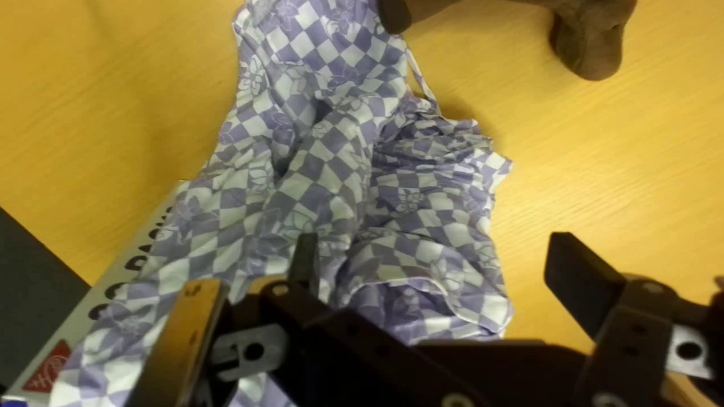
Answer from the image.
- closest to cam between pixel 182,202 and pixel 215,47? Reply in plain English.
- Pixel 182,202 is closer to the camera.
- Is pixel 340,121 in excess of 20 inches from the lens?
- no
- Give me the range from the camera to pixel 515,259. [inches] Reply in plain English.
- Roughly 16.8 inches from the viewpoint.
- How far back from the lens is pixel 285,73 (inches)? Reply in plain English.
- 12.4 inches from the camera.
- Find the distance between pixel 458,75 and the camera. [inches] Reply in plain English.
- About 13.5 inches.
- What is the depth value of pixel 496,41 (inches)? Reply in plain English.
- Maybe 13.1 inches.
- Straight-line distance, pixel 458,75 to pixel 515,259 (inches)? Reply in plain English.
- Close to 7.8 inches.
